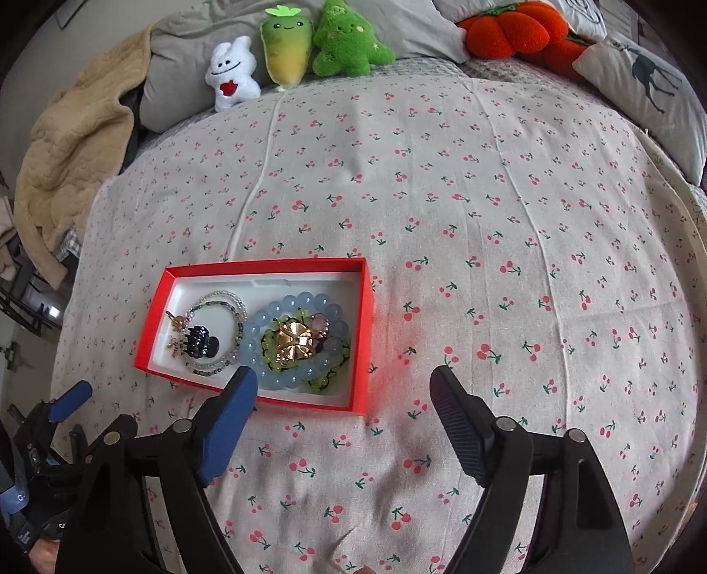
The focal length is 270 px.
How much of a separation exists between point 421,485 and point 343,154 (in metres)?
0.325

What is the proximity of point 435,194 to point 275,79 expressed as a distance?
465 millimetres

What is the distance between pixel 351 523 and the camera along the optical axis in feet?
0.445

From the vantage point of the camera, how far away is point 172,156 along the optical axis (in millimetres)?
367

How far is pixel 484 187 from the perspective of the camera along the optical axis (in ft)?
0.775

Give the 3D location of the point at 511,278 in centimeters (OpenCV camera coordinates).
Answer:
(13.3, -1.6, 18.9)

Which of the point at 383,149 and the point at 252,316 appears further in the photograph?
the point at 383,149

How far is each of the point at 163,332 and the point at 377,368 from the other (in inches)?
7.08

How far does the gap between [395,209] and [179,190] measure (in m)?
0.346

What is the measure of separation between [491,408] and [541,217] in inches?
7.28

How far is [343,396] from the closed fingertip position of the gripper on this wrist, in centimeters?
2.5

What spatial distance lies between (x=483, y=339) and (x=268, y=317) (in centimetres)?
15.2

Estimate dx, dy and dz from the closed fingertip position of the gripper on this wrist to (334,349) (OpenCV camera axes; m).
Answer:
(-0.008, -0.006, 0.030)

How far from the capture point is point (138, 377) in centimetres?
21.9

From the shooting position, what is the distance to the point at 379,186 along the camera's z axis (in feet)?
0.839

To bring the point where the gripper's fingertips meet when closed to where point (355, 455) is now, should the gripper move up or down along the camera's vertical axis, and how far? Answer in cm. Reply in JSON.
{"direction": "down", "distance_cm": 6.8}

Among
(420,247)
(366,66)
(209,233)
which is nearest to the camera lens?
(420,247)

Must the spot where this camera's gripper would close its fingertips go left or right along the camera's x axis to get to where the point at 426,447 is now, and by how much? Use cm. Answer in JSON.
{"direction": "right", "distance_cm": 5.0}

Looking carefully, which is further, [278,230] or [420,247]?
[278,230]

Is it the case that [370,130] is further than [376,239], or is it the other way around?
[370,130]

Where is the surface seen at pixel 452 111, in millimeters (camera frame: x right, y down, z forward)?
(137, -241, 270)

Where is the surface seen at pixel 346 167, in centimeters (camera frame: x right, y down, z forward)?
(0.0, -14.7, 27.9)

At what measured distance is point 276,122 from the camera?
328mm

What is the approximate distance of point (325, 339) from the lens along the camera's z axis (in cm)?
16.4

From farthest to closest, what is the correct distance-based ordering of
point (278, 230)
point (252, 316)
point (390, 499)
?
point (278, 230) → point (252, 316) → point (390, 499)

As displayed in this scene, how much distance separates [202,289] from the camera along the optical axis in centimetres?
20.6

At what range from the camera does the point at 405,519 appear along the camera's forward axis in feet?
0.426
